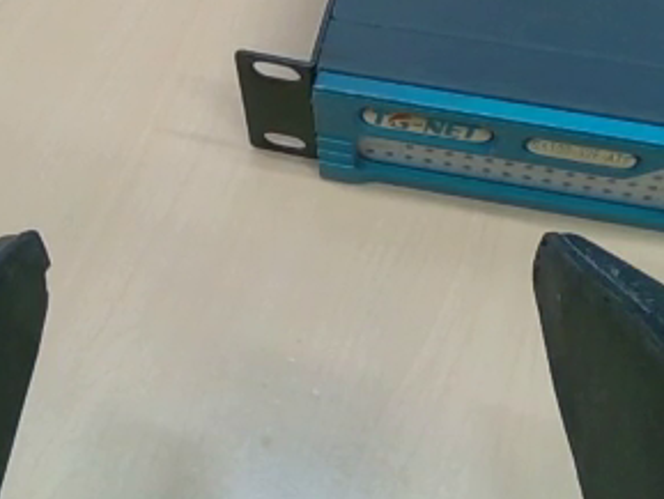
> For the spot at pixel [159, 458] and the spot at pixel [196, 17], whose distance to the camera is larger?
the spot at pixel [196, 17]
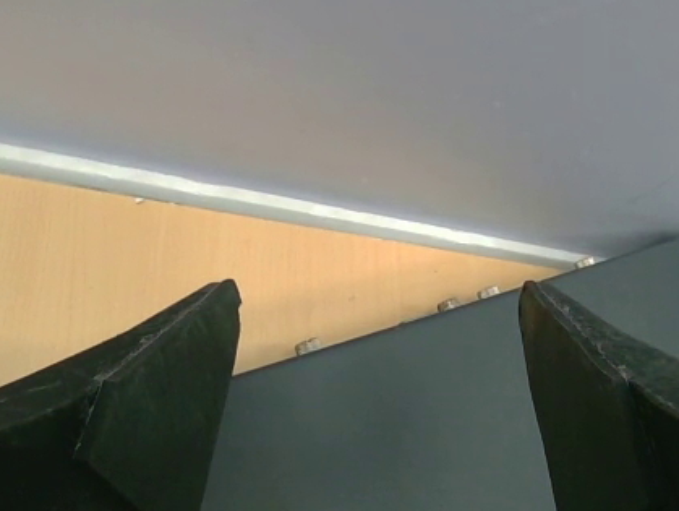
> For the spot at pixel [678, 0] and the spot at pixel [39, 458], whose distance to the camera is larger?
the spot at pixel [678, 0]
